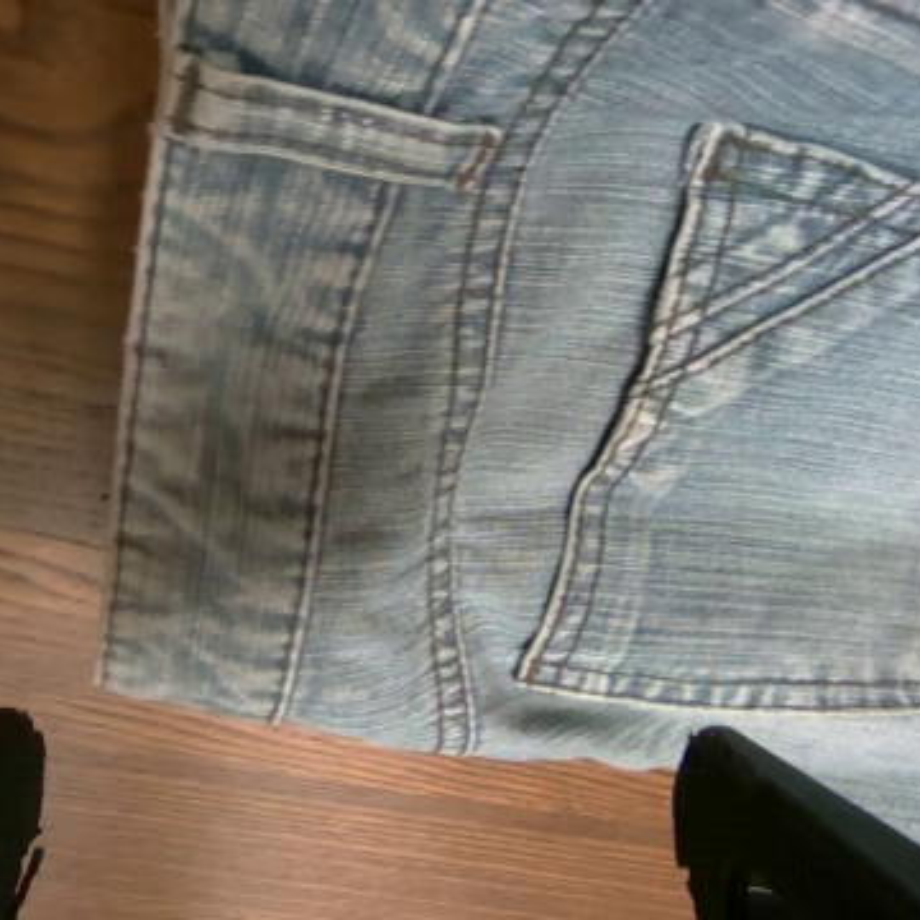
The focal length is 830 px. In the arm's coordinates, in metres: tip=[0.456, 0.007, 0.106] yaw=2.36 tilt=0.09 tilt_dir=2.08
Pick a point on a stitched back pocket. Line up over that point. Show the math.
Stitched back pocket: pixel (826, 461)
Going straight down, the gripper lands at: (322, 382)
Gap right in the image: about 0.119 m
Gap up in the image: about -0.016 m
Image right, in the arm's axes = (cos(yaw), sin(yaw)) = (cos(2.36), sin(2.36)) = (-0.710, 0.704)
Image up, in the arm's axes = (-sin(yaw), cos(yaw)) = (-0.704, -0.710)
Move = gap right * image right + gap up * image up = 0.119 * (-0.710, 0.704) + (-0.016) * (-0.704, -0.710) = (-0.073, 0.095) m
New position = tip + move = (0.456, 0.007) + (-0.073, 0.095) = (0.383, 0.102) m
Length of the move = sqrt((-0.073)^2 + 0.095^2) = 0.120 m
Lined up already (within 0.02 m)? 0.120 >= 0.02, so no
